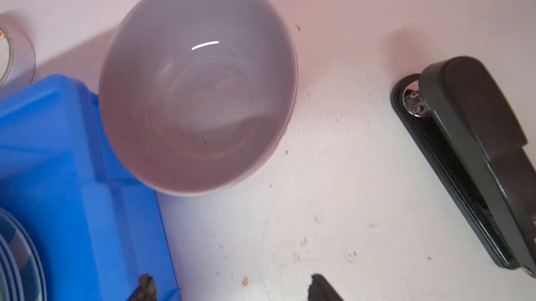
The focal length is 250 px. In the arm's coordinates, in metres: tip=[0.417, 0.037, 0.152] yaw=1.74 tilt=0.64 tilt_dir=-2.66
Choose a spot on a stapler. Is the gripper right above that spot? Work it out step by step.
Stapler: at (486, 163)
Where the gripper would land: (263, 227)
Offset right in the image ≈ 0.143 m
Offset up in the image ≈ 0.049 m
Image right, in the arm's axes = (cos(yaw), sin(yaw)) = (cos(1.74), sin(1.74)) = (-0.168, 0.986)
Image up, in the arm's axes = (-sin(yaw), cos(yaw)) = (-0.986, -0.168)
Move = offset right · image right + offset up · image up = 0.143 · (-0.168, 0.986) + 0.049 · (-0.986, -0.168) = (-0.072, 0.133) m
Goal = tip + move = (0.417, 0.037) + (-0.072, 0.133) = (0.345, 0.170) m
Length of the move = √((-0.072)² + 0.133²) = 0.151 m
Lined up (within 0.02 m)? 0.151 ≥ 0.02, so no
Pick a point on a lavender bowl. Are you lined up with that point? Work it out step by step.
Lavender bowl: at (196, 87)
Where the gripper would land: (263, 227)
Offset right in the image ≈ -0.066 m
Offset up in the image ≈ 0.127 m
Image right, in the arm's axes = (cos(yaw), sin(yaw)) = (cos(1.74), sin(1.74)) = (-0.168, 0.986)
Image up, in the arm's axes = (-sin(yaw), cos(yaw)) = (-0.986, -0.168)
Move = offset right · image right + offset up · image up = -0.066 · (-0.168, 0.986) + 0.127 · (-0.986, -0.168) = (-0.114, -0.086) m
Goal = tip + move = (0.417, 0.037) + (-0.114, -0.086) = (0.303, -0.049) m
Length of the move = √((-0.114)² + (-0.086)²) = 0.143 m
Lined up (within 0.02 m)? 0.143 ≥ 0.02, so no
